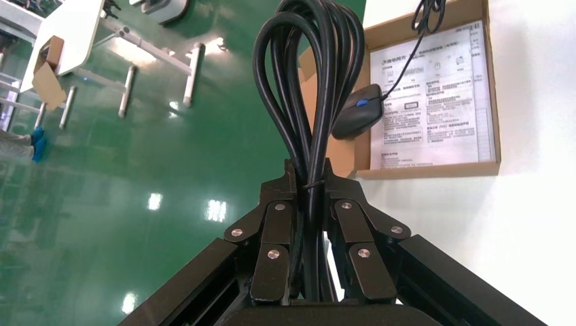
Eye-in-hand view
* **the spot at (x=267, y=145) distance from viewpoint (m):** 1.6
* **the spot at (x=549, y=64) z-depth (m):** 0.4
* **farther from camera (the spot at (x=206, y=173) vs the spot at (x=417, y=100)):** spot at (x=206, y=173)
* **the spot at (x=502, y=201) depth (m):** 0.4
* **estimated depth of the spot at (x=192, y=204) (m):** 1.8
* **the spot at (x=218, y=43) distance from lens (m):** 2.0
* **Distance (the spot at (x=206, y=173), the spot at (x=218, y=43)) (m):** 0.9
